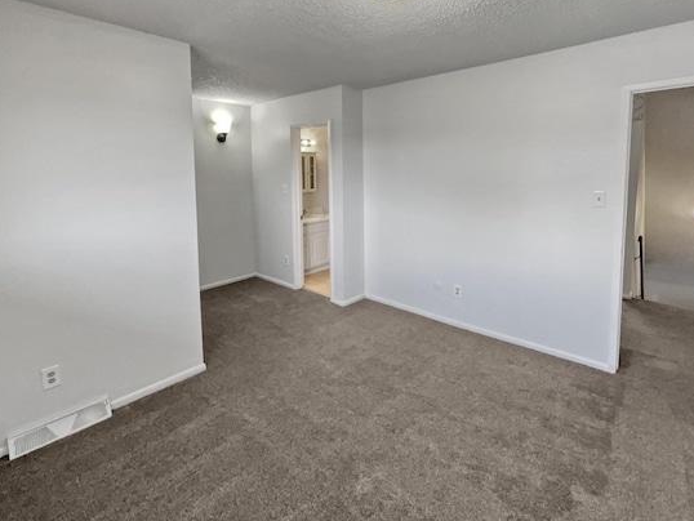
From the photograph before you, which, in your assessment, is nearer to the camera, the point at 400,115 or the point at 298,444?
the point at 298,444

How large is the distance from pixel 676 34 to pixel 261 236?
4.56m

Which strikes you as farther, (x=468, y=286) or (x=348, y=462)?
(x=468, y=286)

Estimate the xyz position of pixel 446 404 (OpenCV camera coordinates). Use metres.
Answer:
(0.65, 0.94, 2.64)

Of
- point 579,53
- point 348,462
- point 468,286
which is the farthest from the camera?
point 468,286

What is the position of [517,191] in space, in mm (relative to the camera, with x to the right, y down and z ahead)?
(1413, -574, 3323)

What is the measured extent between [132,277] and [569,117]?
3.28 m

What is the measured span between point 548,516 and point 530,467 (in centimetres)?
30

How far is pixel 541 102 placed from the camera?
308 cm

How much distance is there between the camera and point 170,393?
109 inches

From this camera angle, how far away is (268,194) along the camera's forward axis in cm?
525

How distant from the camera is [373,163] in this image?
4347 mm

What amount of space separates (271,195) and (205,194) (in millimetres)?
818

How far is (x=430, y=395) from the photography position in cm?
275

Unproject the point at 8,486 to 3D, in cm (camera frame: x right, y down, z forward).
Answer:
(-166, 111, 196)

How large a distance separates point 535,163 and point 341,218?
6.39 ft

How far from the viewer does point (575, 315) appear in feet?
10.4

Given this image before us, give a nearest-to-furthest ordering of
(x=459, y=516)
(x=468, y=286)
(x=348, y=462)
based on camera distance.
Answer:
(x=459, y=516), (x=348, y=462), (x=468, y=286)

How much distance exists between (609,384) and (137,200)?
3.45m

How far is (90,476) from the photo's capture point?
202 centimetres

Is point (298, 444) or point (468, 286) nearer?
point (298, 444)

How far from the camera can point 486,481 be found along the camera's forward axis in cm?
199

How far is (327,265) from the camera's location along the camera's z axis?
20.2 ft
